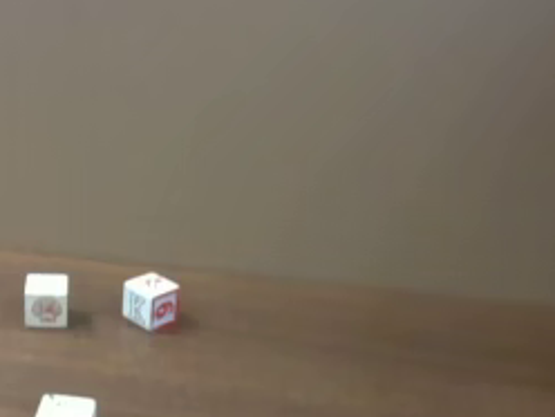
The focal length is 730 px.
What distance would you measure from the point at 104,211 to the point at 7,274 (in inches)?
3.89

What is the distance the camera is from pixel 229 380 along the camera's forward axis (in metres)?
0.469

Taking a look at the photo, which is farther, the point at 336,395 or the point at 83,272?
the point at 83,272

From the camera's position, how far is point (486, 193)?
624 millimetres

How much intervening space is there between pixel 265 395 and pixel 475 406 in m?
0.133

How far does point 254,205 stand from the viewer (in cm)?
61.7

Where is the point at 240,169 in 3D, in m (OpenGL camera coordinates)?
(-0.032, 0.031, -0.606)

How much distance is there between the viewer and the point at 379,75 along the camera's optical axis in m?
0.589

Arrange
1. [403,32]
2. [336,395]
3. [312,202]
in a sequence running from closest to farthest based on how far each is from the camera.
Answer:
[336,395], [403,32], [312,202]

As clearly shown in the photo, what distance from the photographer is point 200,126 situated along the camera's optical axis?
59.4 cm

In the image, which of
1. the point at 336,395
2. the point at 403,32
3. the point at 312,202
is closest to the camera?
the point at 336,395

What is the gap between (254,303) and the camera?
22.80 inches

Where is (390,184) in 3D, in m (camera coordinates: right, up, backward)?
(0.086, 0.017, -0.617)

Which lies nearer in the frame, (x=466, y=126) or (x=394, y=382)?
(x=394, y=382)

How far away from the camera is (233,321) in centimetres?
54.5

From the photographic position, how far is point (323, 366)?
504 millimetres

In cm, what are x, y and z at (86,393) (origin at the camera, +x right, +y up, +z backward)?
(-11.7, -11.4, -42.9)

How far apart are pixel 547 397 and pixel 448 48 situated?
0.258 m

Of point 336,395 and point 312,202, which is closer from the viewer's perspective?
point 336,395

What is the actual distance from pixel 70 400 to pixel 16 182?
285mm

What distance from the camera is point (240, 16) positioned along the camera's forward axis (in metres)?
0.569

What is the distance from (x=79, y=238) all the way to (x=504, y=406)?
1.161 ft

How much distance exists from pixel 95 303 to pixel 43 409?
0.184 meters
